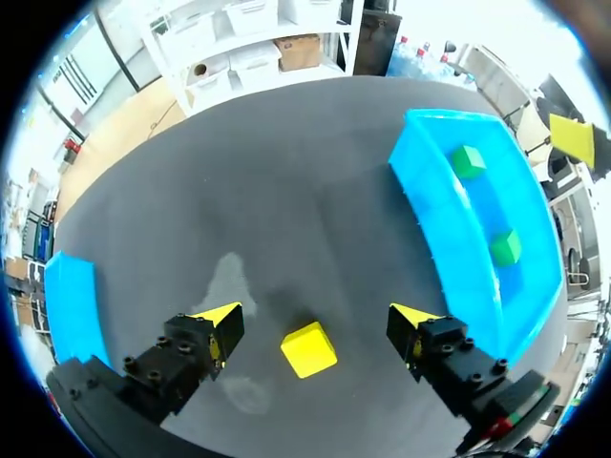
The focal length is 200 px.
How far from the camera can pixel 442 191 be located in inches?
5.02

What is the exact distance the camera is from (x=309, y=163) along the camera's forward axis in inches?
7.69

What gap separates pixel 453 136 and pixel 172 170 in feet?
1.077

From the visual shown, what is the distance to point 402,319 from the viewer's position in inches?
3.47

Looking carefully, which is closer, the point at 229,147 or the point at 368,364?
the point at 368,364

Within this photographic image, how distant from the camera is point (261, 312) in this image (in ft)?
0.515

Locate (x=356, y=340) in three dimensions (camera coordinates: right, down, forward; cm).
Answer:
(3.5, 9.1, 15.1)

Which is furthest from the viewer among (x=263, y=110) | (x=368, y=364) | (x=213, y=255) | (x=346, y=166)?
(x=263, y=110)

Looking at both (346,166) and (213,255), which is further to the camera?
(346,166)

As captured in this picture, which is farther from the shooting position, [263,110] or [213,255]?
[263,110]

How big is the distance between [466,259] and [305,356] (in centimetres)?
13.7

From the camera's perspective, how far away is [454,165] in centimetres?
19.1

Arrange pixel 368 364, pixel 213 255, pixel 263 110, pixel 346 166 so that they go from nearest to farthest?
pixel 368 364 < pixel 213 255 < pixel 346 166 < pixel 263 110

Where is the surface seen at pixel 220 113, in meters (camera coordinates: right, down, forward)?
(-0.131, -0.166, 0.219)

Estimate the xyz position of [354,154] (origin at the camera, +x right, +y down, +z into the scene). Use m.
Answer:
(0.042, -0.085, 0.200)

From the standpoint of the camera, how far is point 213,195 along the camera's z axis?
0.608 feet

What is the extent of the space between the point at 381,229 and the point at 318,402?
0.172 meters

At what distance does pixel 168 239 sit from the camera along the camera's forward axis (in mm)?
172

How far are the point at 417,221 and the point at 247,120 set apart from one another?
22.8 centimetres

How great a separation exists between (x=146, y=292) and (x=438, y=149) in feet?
1.005

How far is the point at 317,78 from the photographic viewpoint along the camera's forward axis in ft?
3.418

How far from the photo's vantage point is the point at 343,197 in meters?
0.186

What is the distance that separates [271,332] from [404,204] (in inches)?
6.75
